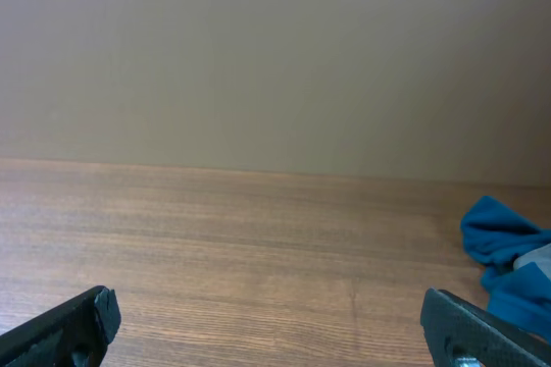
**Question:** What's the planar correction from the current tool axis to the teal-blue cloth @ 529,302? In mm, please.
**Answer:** Right 245mm; down 162mm.

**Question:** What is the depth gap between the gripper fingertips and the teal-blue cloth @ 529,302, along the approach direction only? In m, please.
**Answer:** 0.166m.

